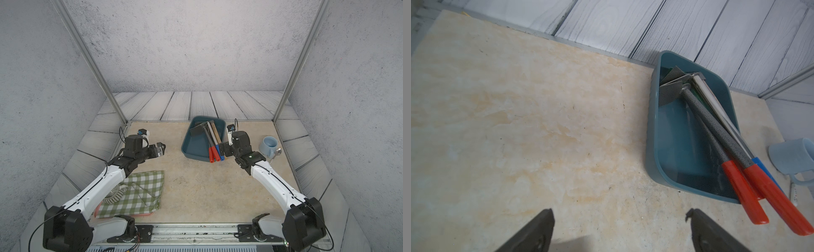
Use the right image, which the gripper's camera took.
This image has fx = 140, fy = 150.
> Does the red grip seen at [745, 191] lie on the left-hand or right-hand side of the gripper?
Right.
> Along the gripper's pointing direction, would the red grip seen at [745, 191] lie beyond a 3 inches advance?
Yes.
